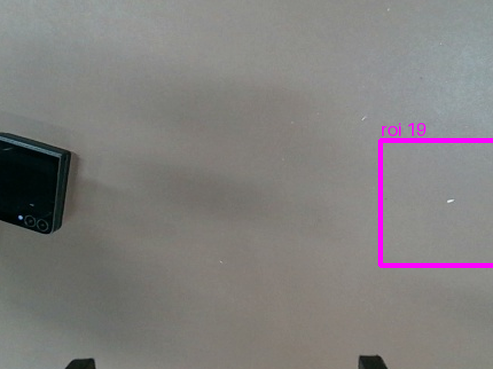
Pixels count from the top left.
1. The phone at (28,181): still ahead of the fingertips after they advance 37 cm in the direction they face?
No.
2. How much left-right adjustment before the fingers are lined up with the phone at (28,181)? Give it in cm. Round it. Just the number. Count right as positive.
-20
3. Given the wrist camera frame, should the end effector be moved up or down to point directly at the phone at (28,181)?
up
